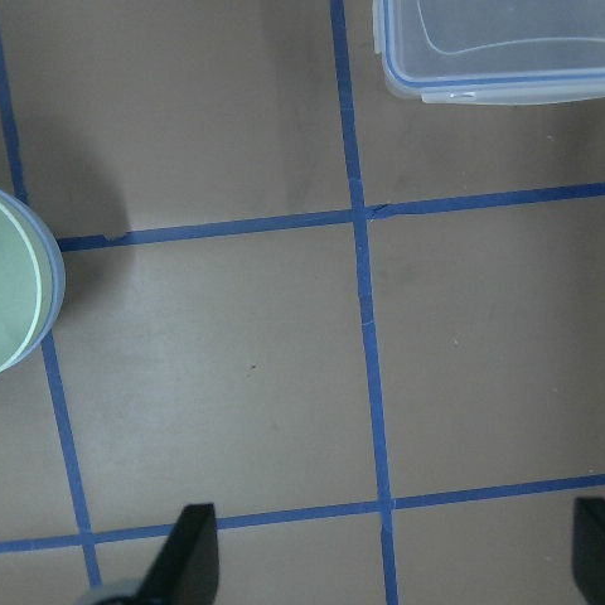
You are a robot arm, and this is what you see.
**Question:** how much to nudge the hand left or right for the green bowl at [1, 259]
Use meters.
**Answer:** 0.27 m left

**Question:** To have my jaws aim straight at the green bowl at [1, 259], which way in my camera view: up or down?
**Answer:** up

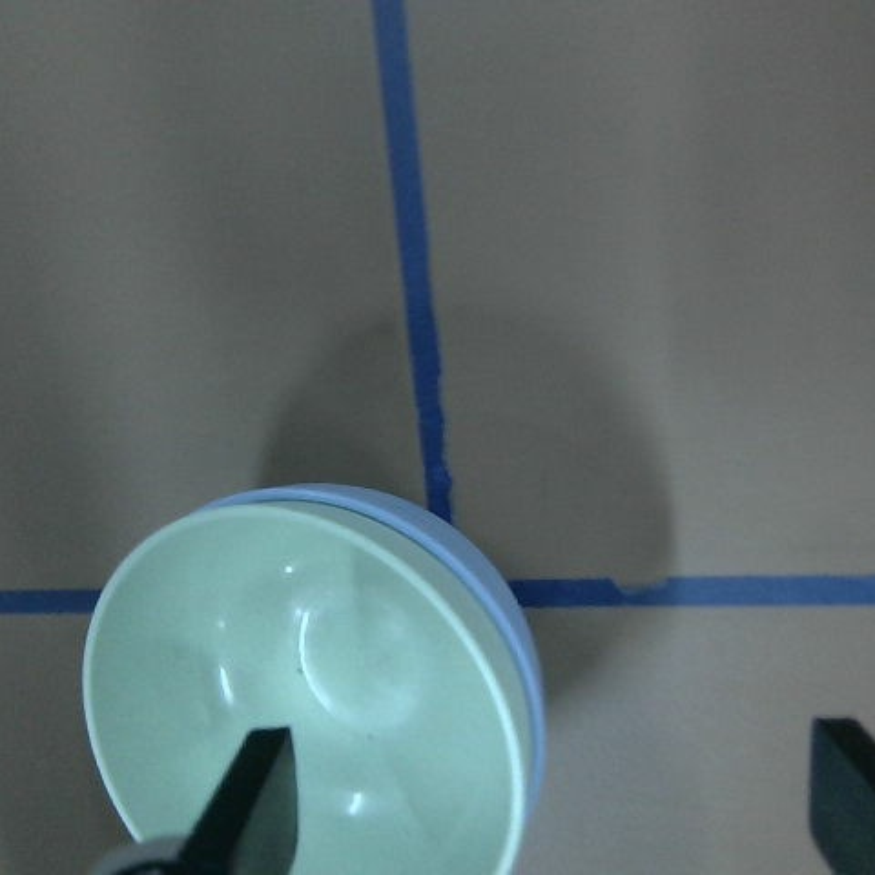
**Question:** how much to nudge the hand left or right for the green bowl at [296, 615]
Use meters.
**Answer:** 0.08 m left

